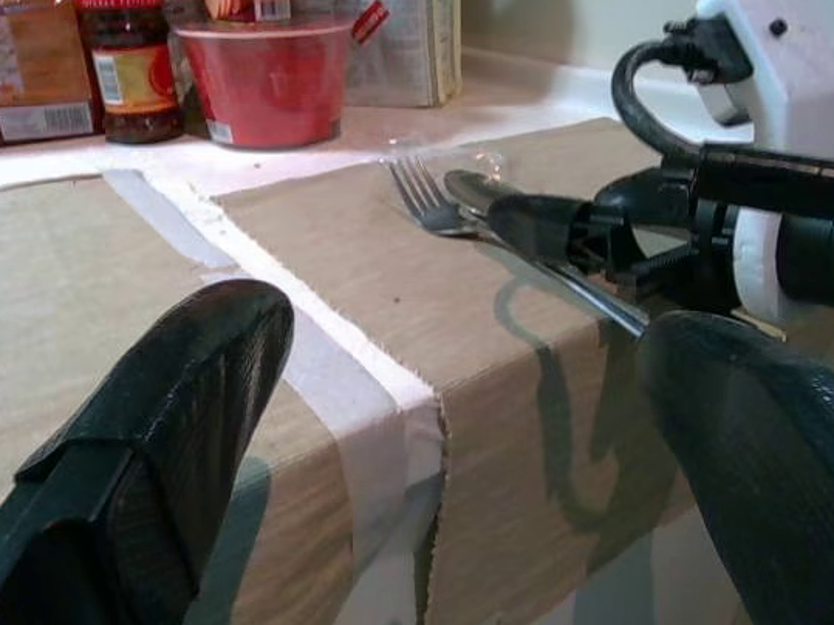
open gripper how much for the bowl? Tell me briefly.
10.8 centimeters or so.
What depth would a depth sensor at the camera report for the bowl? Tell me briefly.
It's about 44.0 centimeters away.
